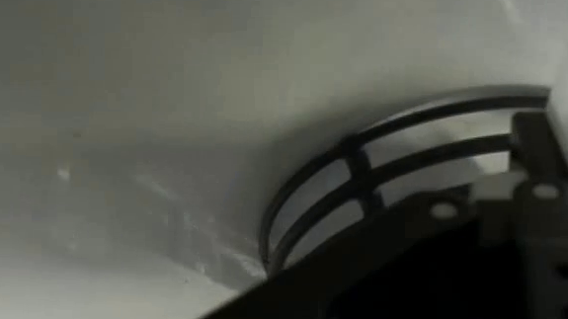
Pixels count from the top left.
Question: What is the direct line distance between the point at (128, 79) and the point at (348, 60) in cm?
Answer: 6.2

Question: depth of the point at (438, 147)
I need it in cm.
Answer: 23.5

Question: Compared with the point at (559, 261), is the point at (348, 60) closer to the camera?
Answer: Nope.

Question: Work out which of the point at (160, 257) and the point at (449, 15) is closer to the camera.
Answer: point at (449, 15)

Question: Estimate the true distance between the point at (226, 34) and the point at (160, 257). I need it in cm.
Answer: 12.4

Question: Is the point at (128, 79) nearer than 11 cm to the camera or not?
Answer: Nope.

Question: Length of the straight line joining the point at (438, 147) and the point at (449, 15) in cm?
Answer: 5.0

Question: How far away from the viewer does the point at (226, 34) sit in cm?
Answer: 20.2

